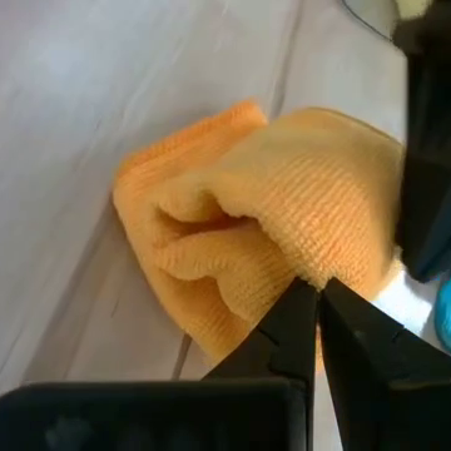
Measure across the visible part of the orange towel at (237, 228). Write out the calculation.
Real span ≈ 9.6 cm
Endpoints: (141, 268), (401, 161)
Apparent span = sqrt((401 - 141)^2 + (268 - 161)^2) = 281 px
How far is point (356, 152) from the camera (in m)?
0.128
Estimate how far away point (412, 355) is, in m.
0.065
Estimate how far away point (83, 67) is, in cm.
16.1
